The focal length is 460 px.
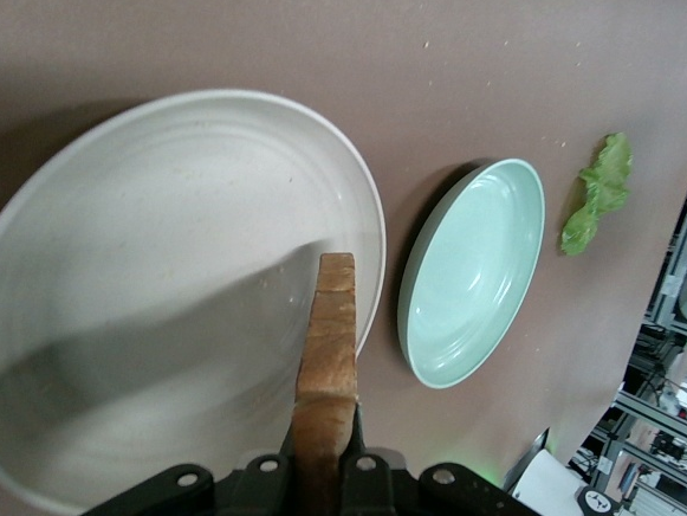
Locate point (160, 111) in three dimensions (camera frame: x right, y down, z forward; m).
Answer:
(-0.069, -0.055, 0.173)

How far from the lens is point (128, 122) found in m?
0.17

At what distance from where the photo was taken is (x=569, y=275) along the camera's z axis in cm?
64.5

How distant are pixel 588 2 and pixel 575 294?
42.9 cm

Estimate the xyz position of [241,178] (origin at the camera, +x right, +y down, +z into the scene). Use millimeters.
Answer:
(-48, -38, 218)

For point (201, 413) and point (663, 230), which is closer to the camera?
point (201, 413)

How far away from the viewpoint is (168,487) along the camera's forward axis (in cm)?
10.8

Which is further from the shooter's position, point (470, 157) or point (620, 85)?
point (620, 85)

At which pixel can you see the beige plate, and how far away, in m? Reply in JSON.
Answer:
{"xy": [153, 264], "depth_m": 0.199}

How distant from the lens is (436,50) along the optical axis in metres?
0.29

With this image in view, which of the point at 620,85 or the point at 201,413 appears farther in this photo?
the point at 620,85

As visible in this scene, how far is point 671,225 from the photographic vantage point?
112.8cm

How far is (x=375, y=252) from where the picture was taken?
28.4 centimetres

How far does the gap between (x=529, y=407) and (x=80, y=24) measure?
0.75 m

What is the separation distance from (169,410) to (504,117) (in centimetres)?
33.1

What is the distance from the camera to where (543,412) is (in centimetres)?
79.5

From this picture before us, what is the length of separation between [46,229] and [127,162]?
37mm

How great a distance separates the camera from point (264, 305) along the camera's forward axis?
252 millimetres
